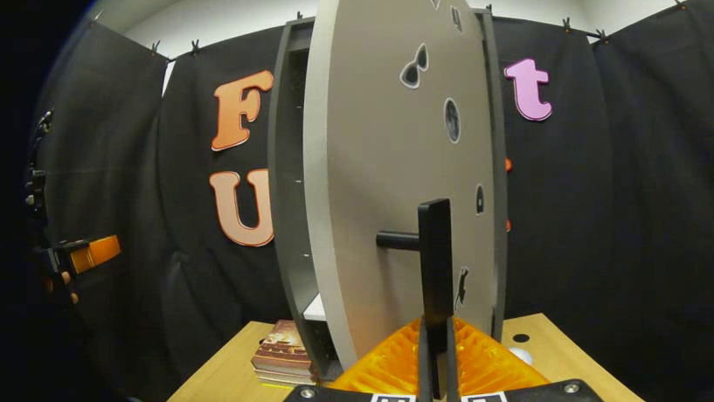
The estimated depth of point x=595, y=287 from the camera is 31 inches.
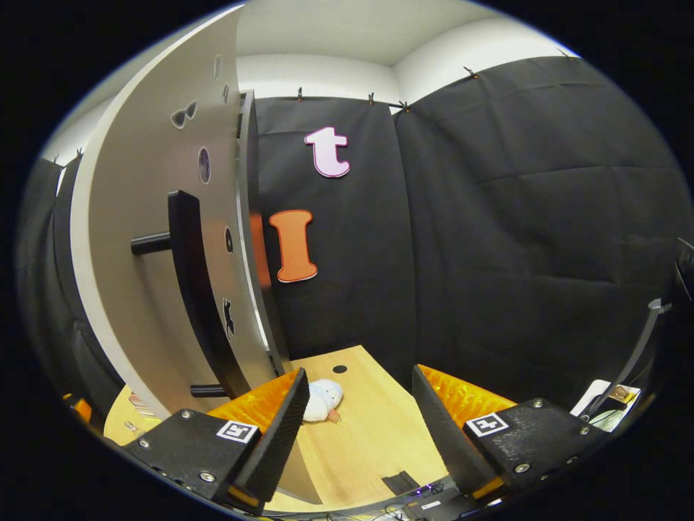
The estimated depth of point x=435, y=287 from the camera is 39 inches.
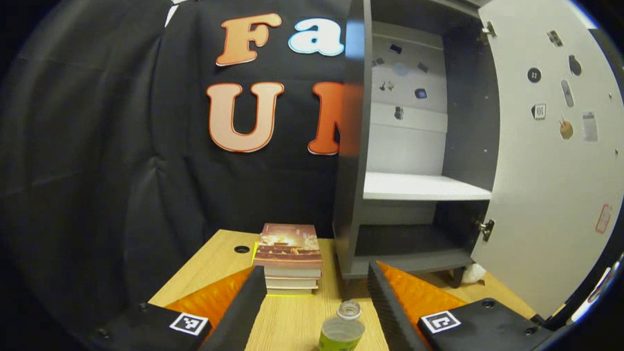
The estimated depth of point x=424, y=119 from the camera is 25 inches.
